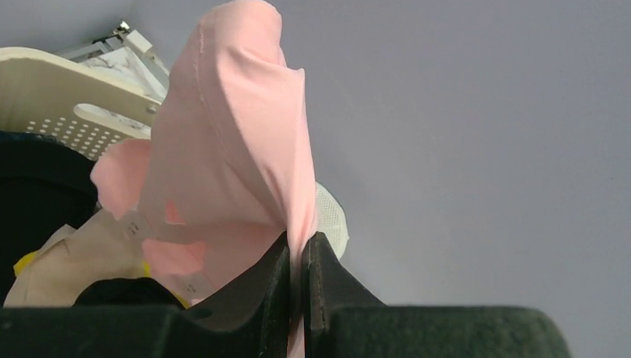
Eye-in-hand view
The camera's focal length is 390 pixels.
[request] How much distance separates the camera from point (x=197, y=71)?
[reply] roughly 129 millimetres
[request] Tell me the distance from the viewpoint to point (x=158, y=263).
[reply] roughly 178 millimetres
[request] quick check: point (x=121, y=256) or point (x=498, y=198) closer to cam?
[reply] point (x=121, y=256)
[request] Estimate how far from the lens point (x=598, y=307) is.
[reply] roughly 571 millimetres
